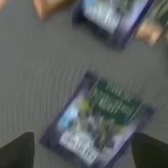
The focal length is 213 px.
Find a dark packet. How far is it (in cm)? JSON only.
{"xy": [97, 126], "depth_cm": 17.4}
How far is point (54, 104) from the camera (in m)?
0.187
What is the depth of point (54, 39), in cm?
20.2
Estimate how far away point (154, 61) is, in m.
0.177
